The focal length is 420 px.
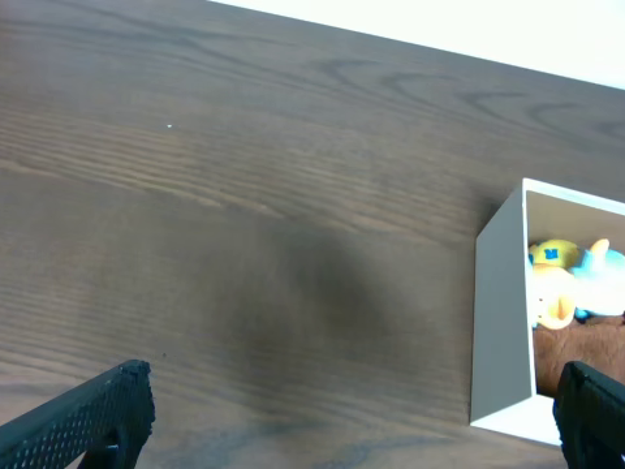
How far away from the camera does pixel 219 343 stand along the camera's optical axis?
353 millimetres

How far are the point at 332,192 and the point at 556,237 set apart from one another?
22.7 cm

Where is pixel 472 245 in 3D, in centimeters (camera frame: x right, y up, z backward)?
(16.6, -1.2, -42.7)

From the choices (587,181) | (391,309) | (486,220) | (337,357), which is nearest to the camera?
(337,357)

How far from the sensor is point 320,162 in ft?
1.536

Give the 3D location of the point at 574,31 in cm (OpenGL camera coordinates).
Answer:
(35.5, 27.4, -53.9)

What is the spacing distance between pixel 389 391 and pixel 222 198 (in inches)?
9.50

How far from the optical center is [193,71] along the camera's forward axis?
530 mm

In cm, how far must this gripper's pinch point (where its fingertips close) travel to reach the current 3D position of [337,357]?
26.8

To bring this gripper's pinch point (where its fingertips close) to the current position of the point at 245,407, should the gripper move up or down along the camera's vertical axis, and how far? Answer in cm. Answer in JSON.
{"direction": "down", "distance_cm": 9.8}

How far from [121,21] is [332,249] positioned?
42.7 centimetres

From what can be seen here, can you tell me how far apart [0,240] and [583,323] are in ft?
1.617

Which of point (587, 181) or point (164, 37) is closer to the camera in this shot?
point (587, 181)

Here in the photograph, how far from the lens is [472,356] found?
362mm

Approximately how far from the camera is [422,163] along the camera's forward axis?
48.1 cm

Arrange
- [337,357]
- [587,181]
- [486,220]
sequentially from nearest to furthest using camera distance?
[337,357]
[486,220]
[587,181]

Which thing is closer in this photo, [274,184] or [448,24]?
[274,184]

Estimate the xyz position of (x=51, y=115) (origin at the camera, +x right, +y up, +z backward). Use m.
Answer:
(-0.275, 0.126, -0.470)

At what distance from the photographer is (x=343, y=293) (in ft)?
1.265

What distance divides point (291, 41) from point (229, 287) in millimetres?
373

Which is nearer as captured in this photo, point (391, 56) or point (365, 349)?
point (365, 349)

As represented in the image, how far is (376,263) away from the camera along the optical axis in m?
0.405

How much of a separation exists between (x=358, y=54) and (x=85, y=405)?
585 mm

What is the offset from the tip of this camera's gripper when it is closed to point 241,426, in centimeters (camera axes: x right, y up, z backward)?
(-6.0, -11.0, -22.5)

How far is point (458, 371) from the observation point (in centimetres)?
35.4

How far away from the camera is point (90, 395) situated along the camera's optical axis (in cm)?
7.9

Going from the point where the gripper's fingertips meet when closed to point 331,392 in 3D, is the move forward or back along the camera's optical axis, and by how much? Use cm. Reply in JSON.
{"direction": "forward", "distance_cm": 24.3}
